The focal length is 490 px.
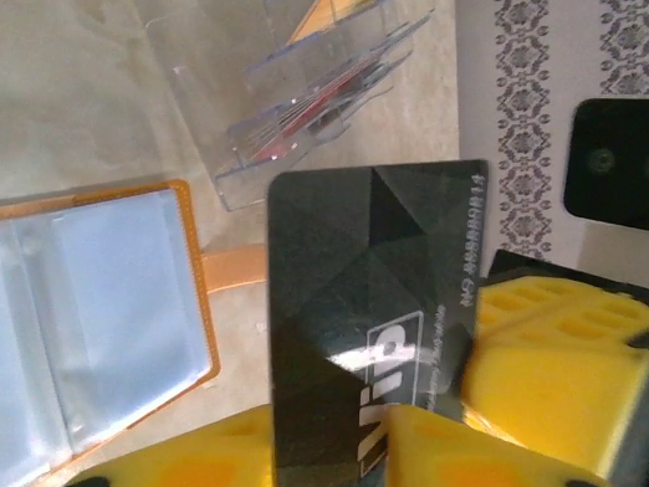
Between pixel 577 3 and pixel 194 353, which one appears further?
pixel 577 3

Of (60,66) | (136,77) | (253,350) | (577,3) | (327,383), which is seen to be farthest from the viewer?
(577,3)

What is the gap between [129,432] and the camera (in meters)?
0.218

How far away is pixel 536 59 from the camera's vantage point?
667mm

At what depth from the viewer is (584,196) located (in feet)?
0.549

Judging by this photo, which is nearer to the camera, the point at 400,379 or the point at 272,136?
the point at 400,379

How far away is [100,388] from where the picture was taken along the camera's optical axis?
20.0 centimetres

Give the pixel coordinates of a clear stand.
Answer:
[315,109]

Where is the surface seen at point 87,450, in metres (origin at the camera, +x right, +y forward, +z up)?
(-0.096, 0.197, -0.084)

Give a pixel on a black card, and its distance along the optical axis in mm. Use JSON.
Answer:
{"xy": [371, 285], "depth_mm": 82}

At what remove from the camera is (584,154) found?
165 mm

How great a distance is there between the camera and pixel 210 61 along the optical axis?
0.265 m

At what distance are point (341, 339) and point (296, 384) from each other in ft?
0.033

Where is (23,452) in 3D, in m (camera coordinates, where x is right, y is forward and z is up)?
(-0.108, 0.174, -0.075)

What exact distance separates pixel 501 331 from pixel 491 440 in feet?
0.133

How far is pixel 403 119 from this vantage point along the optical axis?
49.6cm

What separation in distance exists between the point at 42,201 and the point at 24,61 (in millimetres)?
52

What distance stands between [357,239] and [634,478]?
0.101m

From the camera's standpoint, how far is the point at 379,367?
0.086m
